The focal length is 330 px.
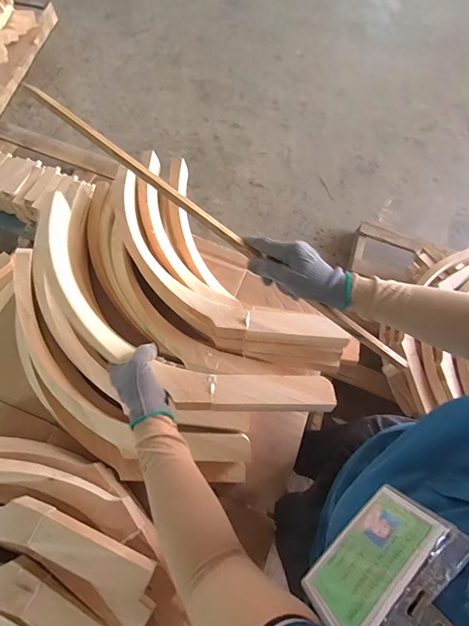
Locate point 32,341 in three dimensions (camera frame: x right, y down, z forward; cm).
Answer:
(-39.8, 5.5, 65.2)

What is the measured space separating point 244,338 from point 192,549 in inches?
13.00

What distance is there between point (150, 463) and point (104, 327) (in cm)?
22.9

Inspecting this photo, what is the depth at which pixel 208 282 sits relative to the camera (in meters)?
0.753

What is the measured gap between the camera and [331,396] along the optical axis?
0.485 metres

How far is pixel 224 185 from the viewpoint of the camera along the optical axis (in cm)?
170.0

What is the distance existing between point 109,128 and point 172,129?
366 millimetres

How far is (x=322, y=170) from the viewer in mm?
1807

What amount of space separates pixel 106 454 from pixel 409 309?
571mm

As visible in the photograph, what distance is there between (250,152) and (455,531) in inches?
73.92

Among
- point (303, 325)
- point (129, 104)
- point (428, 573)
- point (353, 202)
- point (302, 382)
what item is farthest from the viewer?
point (129, 104)

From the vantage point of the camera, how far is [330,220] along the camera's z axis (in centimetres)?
168.8

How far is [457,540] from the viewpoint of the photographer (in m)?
0.201

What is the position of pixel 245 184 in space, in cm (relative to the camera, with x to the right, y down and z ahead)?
(5.7, -66.9, 172.2)

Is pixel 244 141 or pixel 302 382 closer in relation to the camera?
pixel 302 382

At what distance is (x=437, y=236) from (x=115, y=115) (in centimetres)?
190.7

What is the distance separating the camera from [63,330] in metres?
0.661

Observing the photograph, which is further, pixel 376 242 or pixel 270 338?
pixel 376 242

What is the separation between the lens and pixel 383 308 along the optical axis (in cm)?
40.3

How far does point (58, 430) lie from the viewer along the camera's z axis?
67.0 centimetres

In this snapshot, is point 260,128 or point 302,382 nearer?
point 302,382

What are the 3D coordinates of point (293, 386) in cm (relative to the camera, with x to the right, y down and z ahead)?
(8.8, 10.8, 48.9)

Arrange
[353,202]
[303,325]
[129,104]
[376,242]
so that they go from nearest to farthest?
[303,325]
[376,242]
[353,202]
[129,104]
